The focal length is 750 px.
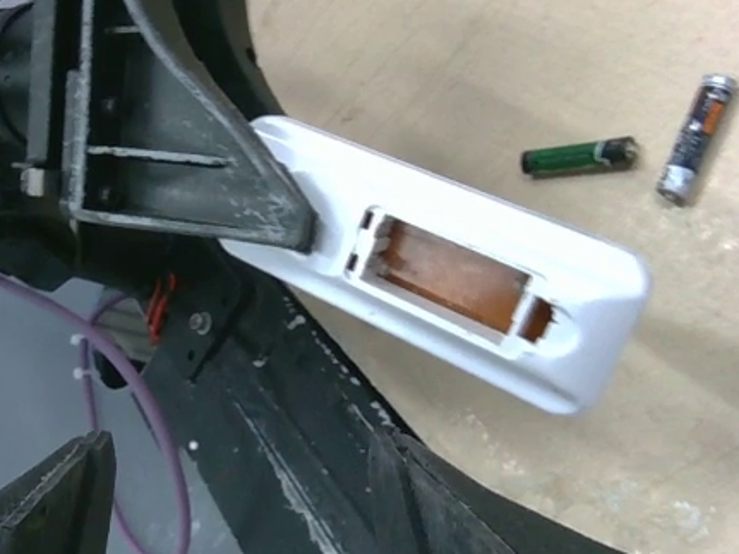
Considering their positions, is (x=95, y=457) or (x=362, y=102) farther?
(x=362, y=102)

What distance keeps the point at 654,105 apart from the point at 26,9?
23.3cm

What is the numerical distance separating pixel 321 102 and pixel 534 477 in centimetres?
23.2

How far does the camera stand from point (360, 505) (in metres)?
0.334

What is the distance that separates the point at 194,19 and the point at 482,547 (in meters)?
0.235

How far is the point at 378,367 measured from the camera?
13.74 inches

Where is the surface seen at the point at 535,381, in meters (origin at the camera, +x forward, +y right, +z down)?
(0.210, 0.044, 0.028)

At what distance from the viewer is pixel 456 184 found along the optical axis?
217 mm

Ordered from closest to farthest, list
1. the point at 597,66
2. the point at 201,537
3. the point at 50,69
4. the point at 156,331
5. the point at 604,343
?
the point at 604,343 < the point at 50,69 < the point at 597,66 < the point at 201,537 < the point at 156,331

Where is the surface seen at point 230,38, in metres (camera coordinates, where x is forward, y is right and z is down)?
(0.265, -0.050, -0.085)

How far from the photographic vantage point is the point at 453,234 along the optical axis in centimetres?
21.1

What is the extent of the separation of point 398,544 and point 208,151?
149mm

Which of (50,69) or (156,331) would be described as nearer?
(50,69)

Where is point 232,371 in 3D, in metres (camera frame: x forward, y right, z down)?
(0.410, -0.077, 0.053)

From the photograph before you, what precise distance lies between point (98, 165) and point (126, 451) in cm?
27.8

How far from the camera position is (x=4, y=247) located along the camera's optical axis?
1.204 ft

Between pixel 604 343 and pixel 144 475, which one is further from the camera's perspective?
pixel 144 475

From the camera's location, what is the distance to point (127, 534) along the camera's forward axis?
0.435 meters

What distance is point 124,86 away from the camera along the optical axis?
0.789 ft

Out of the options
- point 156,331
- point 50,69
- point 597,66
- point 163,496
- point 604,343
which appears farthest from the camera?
point 156,331

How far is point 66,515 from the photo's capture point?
0.100m

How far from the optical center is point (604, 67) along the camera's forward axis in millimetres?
309

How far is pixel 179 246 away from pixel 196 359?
7.7cm
